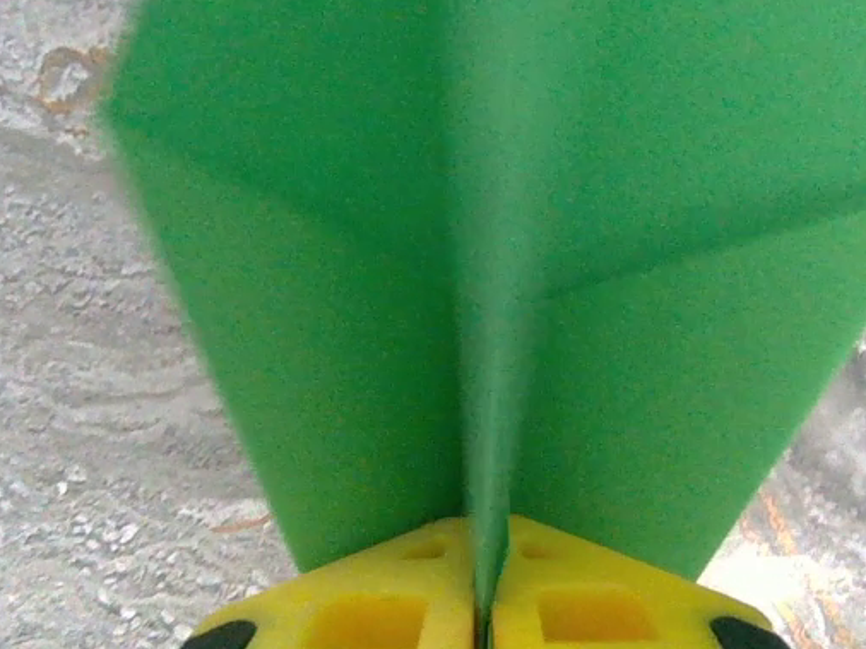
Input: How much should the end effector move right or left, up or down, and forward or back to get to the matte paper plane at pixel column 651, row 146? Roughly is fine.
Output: Right: 2cm; up: 5cm; forward: 3cm.
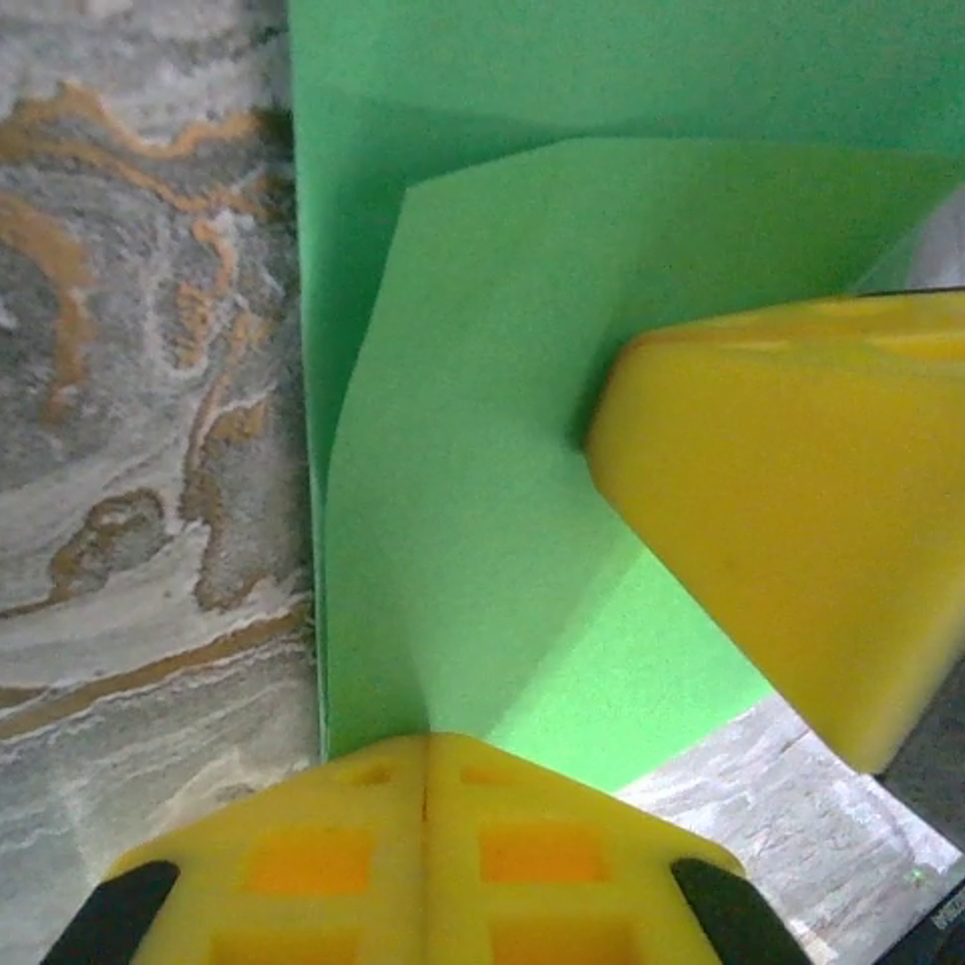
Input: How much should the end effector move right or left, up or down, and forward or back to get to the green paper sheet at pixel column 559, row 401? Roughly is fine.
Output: Right: 1cm; up: 4cm; forward: 1cm.
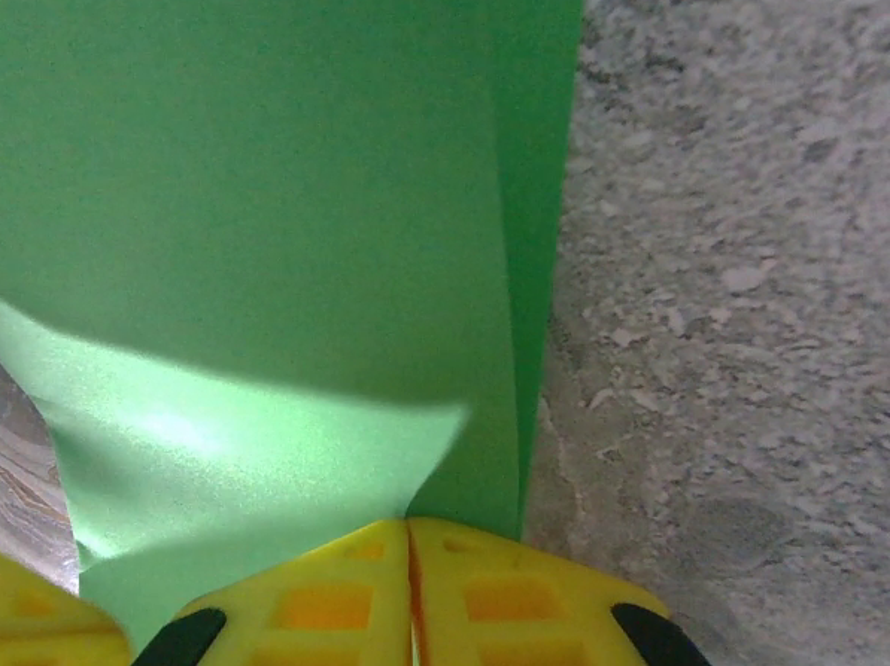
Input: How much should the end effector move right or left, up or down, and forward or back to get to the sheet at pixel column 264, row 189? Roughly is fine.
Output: Left: 2cm; up: 6cm; forward: 1cm.
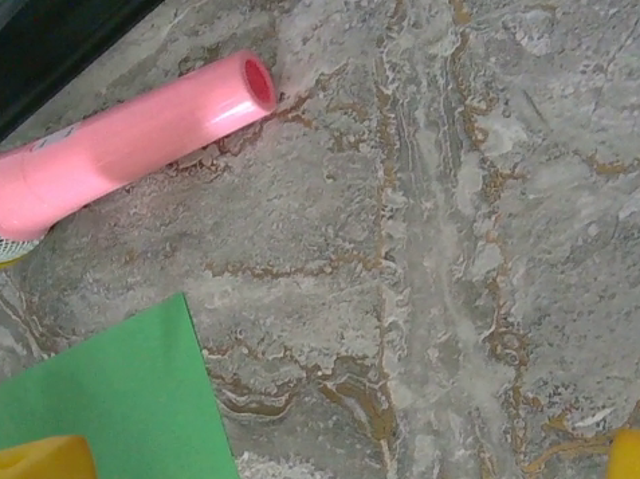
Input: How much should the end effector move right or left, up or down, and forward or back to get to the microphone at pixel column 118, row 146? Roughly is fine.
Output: Left: 8cm; up: 3cm; forward: 12cm.
